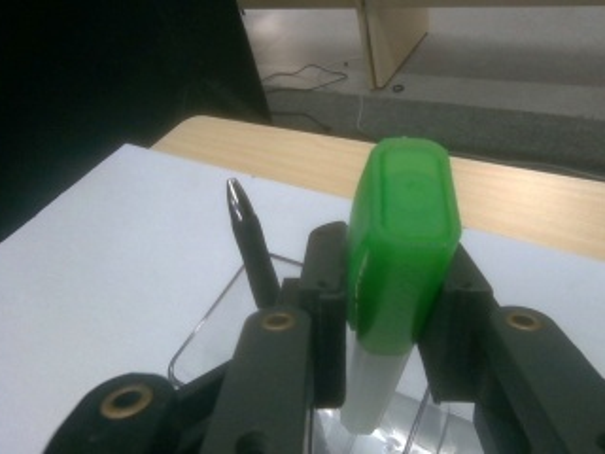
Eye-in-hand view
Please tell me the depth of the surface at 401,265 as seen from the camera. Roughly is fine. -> Looks like 72 mm.
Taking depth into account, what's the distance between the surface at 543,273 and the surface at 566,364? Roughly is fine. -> Looks like 219 mm.
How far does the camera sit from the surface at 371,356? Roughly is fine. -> 95 mm from the camera.
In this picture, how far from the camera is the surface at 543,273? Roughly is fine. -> I'd estimate 245 mm.
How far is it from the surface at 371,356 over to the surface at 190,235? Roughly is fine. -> I get 286 mm.
